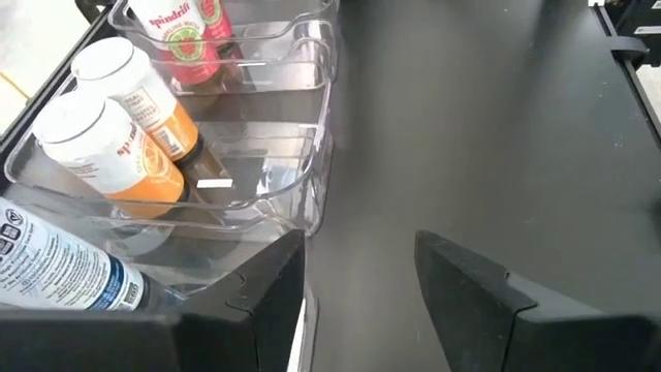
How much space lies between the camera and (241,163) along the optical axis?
0.365 m

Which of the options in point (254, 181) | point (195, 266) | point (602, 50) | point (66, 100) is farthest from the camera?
point (602, 50)

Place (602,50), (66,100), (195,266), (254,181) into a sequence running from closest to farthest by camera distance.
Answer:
(66,100), (195,266), (254,181), (602,50)

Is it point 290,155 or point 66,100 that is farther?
point 290,155

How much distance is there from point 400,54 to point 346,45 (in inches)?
2.91

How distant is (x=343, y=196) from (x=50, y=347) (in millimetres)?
299

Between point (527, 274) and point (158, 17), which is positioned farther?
point (158, 17)

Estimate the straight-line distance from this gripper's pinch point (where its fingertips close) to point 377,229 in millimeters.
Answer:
202

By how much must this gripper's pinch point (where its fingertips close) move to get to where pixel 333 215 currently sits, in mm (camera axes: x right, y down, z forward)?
(-10, 5, 212)

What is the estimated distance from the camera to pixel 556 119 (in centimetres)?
35.2

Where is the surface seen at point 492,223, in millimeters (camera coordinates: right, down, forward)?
(143, 30, 299)

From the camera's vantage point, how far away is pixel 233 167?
1.193 ft

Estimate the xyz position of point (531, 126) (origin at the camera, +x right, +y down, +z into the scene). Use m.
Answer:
(0.209, -0.067, 0.350)

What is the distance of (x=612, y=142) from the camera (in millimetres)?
329

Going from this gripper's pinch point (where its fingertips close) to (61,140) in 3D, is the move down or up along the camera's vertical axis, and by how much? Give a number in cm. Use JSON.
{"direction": "up", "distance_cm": 5.5}

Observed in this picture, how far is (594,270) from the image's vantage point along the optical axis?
0.882 feet

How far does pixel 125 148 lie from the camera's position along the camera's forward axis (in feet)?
0.884

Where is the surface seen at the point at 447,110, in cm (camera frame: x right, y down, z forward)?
(12.8, -8.9, 37.3)

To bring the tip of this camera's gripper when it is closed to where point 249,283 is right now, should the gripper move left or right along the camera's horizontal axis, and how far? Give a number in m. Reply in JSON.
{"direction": "left", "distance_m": 0.027}

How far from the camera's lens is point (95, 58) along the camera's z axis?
0.289 m

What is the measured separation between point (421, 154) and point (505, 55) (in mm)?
192

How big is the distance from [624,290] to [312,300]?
24.7 centimetres

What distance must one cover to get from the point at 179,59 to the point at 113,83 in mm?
143

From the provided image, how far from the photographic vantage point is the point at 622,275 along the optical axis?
26.5 centimetres

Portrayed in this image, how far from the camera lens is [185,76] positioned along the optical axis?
426 mm
